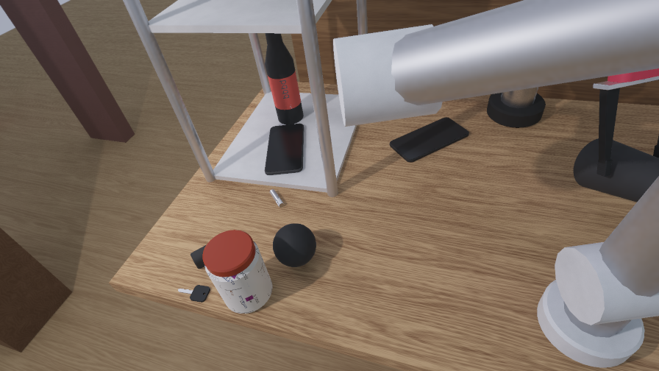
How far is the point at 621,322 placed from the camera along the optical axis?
16.58 inches

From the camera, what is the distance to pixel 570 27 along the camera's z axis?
0.244 meters

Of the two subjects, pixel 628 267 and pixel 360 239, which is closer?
pixel 628 267

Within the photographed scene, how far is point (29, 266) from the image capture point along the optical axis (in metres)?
1.457

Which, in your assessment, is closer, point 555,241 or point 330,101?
point 555,241

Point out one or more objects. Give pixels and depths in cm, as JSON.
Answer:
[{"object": "ball", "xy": [294, 245], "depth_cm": 56.2}, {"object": "key", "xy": [197, 293], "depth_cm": 58.8}, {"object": "bottle", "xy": [282, 80], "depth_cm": 79.3}, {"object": "phone", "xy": [428, 139], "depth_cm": 78.3}]

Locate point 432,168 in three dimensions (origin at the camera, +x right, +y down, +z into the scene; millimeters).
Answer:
(197, -32, 732)

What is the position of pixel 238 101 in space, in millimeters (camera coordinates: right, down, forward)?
(-627, -581, 2637)

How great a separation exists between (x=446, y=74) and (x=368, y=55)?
0.230 feet

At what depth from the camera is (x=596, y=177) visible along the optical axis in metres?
0.555

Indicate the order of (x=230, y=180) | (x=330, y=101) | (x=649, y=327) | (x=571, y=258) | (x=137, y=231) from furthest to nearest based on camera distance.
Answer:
(x=137, y=231) > (x=330, y=101) > (x=230, y=180) > (x=649, y=327) > (x=571, y=258)

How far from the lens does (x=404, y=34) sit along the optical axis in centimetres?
33.9

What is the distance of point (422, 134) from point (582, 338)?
0.462 m

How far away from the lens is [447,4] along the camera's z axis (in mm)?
978

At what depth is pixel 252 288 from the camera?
1.711 feet

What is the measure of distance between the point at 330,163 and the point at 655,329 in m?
0.494

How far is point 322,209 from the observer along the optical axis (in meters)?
0.689

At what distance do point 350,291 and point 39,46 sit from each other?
234.3 cm
